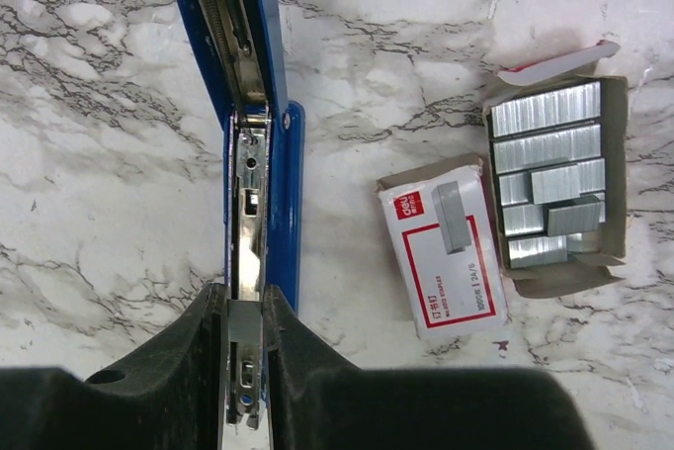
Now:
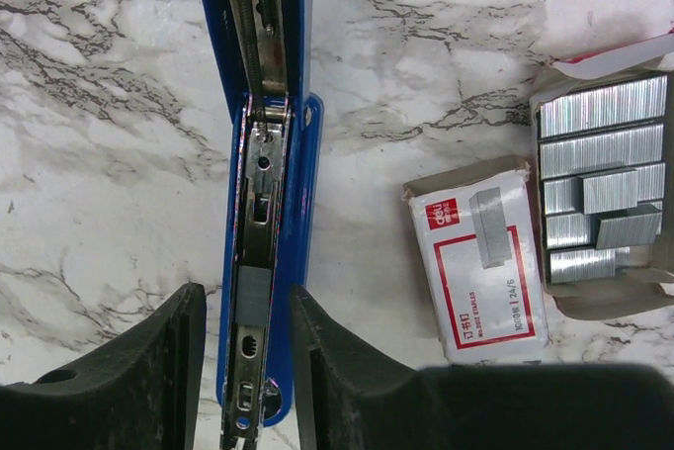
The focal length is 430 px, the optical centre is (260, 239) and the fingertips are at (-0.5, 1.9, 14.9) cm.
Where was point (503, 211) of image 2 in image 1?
[461, 202]
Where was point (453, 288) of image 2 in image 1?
[421, 272]
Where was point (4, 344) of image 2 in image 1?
[26, 331]
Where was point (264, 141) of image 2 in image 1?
[250, 144]
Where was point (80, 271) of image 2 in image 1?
[94, 262]
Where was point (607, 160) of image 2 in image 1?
[553, 156]
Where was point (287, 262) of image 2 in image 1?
[279, 251]
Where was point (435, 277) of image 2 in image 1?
[405, 262]
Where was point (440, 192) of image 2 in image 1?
[405, 186]
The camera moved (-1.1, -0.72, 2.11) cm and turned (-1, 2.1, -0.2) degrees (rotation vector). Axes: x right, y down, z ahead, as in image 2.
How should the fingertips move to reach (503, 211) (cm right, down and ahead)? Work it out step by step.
Match in image 1: (461, 202)
Lens distortion: small
With the camera's turn undone = (461, 202) rotated by (1, -2.1, 0.2) degrees = (443, 196)
Disparity in x = 443 - 503 = -60 px
Pixels from centre = 443 - 260 = 183 px
Depth = (focal length × move right - pixels from centre × move ahead) / disparity = (430 × (-1.1) - 183 × 2.11) / (-60) = (-473 - 386.13) / (-60) = -859.13 / (-60) = 14.3 cm
Right of the camera = (x - centre x) × depth / focal length = (503 - 260) × 14.3 / 430 = 8.1 cm
Down from the camera = (y - centre y) × depth / focal length = (211 - 239) × 14.3 / 430 = -0.9 cm
Offset = (right, down, depth) - fingertips = (8.1, -0.9, 14.3) - (-0.5, 1.9, 14.9) = (8.6, -2.8, -0.6) cm
Between the fingers? no
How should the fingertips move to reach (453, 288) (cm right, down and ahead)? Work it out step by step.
Match in image 1: (421, 272)
Lens distortion: small
With the camera's turn undone = (421, 272) rotated by (1, -2.1, 0.2) degrees = (403, 265)
Disparity in x = 403 - 453 = -50 px
Pixels from centre = 403 - 260 = 143 px
Depth = (focal length × move right - pixels from centre × move ahead) / disparity = (430 × (-1.1) - 143 × 2.11) / (-50) = (-473 - 301.73) / (-50) = -774.73 / (-50) = 15.5 cm
Right of the camera = (x - centre x) × depth / focal length = (453 - 260) × 15.5 / 430 = 7.0 cm
Down from the camera = (y - centre y) × depth / focal length = (288 - 239) × 15.5 / 430 = 1.8 cm
Offset = (right, down, depth) - fingertips = (7.0, 1.8, 15.5) - (-0.5, 1.9, 14.9) = (7.5, -0.1, 0.6) cm
Between the fingers? no
